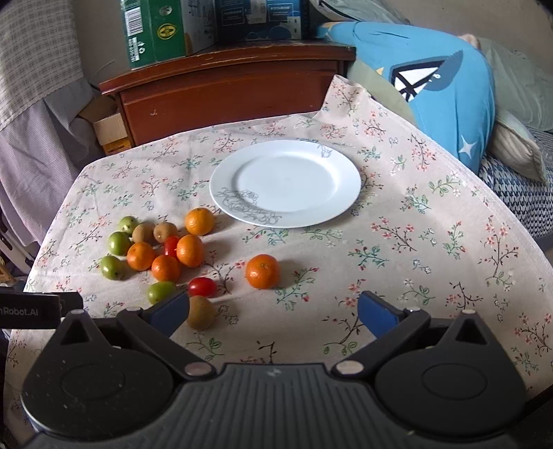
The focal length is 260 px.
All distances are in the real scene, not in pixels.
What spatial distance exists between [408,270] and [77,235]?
44.1 cm

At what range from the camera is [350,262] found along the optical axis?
25.4cm

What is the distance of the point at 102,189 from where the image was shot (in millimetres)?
383

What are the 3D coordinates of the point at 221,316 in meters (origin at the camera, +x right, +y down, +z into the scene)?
(-0.049, 0.082, 0.217)

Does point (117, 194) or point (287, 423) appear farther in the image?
point (117, 194)

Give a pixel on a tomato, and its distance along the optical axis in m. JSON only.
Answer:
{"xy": [202, 287], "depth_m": 0.226}

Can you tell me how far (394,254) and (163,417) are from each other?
0.27m

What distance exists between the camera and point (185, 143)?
0.45m

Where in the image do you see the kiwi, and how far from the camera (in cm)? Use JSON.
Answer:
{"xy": [200, 312], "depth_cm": 20.0}

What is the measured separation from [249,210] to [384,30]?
1.150 ft

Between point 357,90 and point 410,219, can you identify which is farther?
point 357,90

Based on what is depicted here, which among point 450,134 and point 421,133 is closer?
point 450,134

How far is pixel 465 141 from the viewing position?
0.760 ft

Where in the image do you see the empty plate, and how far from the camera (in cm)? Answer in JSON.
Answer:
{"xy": [286, 183], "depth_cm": 35.0}

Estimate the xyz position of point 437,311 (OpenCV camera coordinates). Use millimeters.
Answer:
(155, 83, 203)

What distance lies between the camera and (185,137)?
46.6cm

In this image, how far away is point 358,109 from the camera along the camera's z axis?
0.42 m

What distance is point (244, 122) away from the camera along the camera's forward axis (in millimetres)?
490

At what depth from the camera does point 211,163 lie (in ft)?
1.33

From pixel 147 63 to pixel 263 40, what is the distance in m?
0.34
